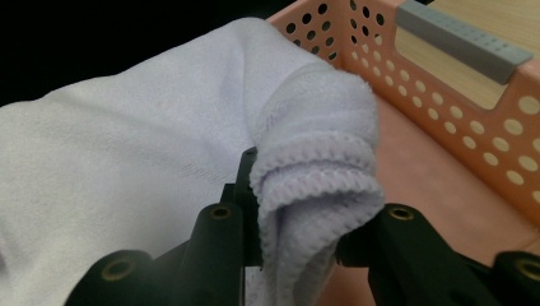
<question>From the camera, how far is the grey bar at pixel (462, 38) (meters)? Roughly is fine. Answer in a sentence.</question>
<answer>I'd estimate 0.14 meters.</answer>
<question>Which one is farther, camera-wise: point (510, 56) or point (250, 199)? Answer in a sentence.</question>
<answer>Point (510, 56) is deeper.</answer>
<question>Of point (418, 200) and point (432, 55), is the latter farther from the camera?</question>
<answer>Yes.</answer>
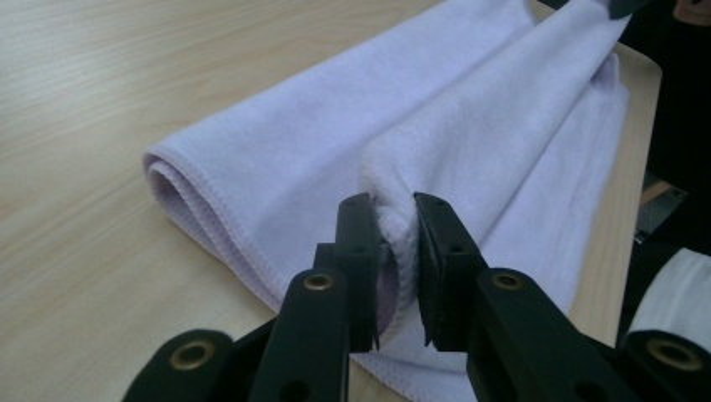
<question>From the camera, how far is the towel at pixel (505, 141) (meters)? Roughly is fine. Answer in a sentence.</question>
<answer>I'd estimate 0.20 meters.</answer>
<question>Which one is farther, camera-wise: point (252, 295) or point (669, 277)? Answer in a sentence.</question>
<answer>Point (669, 277) is deeper.</answer>
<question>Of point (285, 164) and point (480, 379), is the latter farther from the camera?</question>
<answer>No.</answer>
